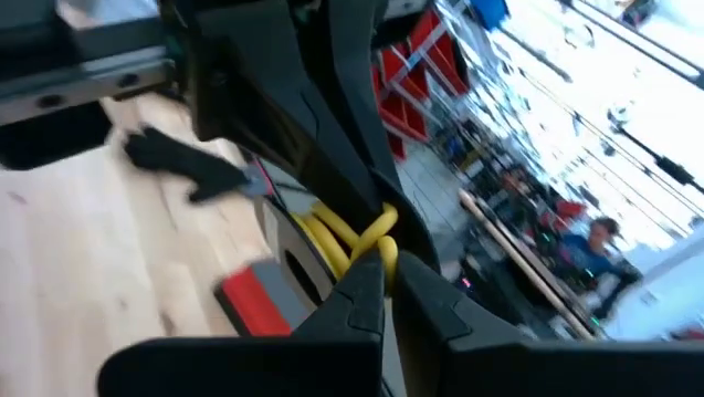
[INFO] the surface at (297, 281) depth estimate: 0.13 metres.
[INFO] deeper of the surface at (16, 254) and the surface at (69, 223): The surface at (69, 223).
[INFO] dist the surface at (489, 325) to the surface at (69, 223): 0.39 metres.
